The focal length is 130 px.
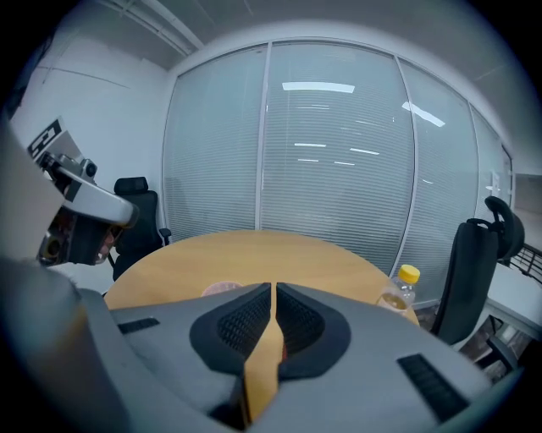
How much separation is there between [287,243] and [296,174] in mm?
439

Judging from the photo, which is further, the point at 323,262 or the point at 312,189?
the point at 312,189

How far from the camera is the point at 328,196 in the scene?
0.771 meters

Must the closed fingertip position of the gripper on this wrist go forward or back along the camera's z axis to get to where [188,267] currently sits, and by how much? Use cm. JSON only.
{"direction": "forward", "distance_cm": 29.1}

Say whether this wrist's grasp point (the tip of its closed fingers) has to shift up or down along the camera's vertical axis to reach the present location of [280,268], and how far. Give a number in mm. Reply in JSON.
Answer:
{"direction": "down", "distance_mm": 125}

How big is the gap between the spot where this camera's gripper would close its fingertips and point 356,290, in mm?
392

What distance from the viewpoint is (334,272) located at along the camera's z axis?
17.04 inches

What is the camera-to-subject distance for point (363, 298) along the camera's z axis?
11.58 inches

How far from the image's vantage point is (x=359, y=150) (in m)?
0.651

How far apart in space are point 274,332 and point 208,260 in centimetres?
37.1

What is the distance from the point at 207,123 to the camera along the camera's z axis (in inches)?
32.20

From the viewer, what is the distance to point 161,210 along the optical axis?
1092 mm

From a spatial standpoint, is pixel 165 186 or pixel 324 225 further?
pixel 165 186

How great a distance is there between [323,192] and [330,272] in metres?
0.519

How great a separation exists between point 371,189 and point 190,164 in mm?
1394

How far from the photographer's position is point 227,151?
84.4cm

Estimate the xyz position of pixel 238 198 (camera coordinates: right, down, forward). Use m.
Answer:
(-0.251, -0.163, 0.909)

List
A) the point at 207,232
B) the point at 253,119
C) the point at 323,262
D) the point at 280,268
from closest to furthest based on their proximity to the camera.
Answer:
1. the point at 280,268
2. the point at 323,262
3. the point at 253,119
4. the point at 207,232

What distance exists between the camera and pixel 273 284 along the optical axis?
367mm

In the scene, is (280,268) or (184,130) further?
(184,130)

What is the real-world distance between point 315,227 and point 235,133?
34.80 inches

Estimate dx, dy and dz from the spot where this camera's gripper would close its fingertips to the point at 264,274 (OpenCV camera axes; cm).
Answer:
(-2.0, 13.1, 30.8)

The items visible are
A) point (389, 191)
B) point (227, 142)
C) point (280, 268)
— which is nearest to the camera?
point (280, 268)

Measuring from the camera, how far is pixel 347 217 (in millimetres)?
768

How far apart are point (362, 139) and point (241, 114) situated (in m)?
0.844

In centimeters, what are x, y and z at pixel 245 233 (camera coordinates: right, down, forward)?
(-17.4, 8.5, 79.2)

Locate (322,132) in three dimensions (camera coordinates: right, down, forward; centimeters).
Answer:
(31.3, -55.9, 68.2)
